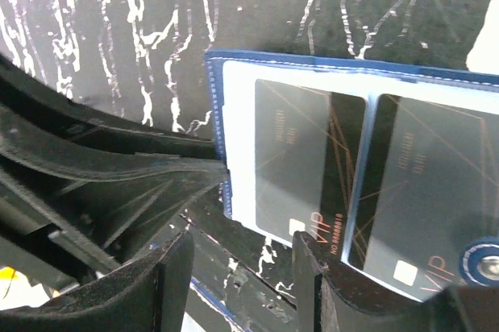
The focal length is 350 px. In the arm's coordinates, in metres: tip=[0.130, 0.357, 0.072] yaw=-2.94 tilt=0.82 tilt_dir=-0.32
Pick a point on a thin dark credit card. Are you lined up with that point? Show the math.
Thin dark credit card: at (309, 118)
Going straight down, the gripper lands at: (296, 203)
Gap right in the image ≈ 0.005 m
Gap up in the image ≈ 0.045 m
Image right, in the arm's axes = (cos(yaw), sin(yaw)) = (cos(-2.94), sin(-2.94)) = (-0.980, -0.200)
Image up, in the arm's axes = (-sin(yaw), cos(yaw)) = (0.200, -0.980)
Move = gap right · image right + gap up · image up = 0.005 · (-0.980, -0.200) + 0.045 · (0.200, -0.980) = (0.004, -0.045) m
Target = tip + move = (0.130, 0.357) + (0.004, -0.045) = (0.134, 0.312) m
Distance to move = √(0.004² + (-0.045)²) = 0.045 m
Lined up (within 0.02 m)? 0.045 ≥ 0.02, so no
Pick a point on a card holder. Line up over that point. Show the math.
Card holder: at (482, 140)
Going straight down, the gripper lands at: (296, 203)
Gap right in the image ≈ 0.070 m
Gap up in the image ≈ 0.048 m
Image right, in the arm's axes = (cos(yaw), sin(yaw)) = (cos(-2.94), sin(-2.94)) = (-0.980, -0.200)
Image up, in the arm's axes = (-sin(yaw), cos(yaw)) = (0.200, -0.980)
Move = gap right · image right + gap up · image up = 0.070 · (-0.980, -0.200) + 0.048 · (0.200, -0.980) = (-0.059, -0.061) m
Target = tip + move = (0.130, 0.357) + (-0.059, -0.061) = (0.071, 0.296) m
Distance to move = √((-0.059)² + (-0.061)²) = 0.085 m
Lined up to begin with (within 0.02 m)? 0.085 ≥ 0.02, so no
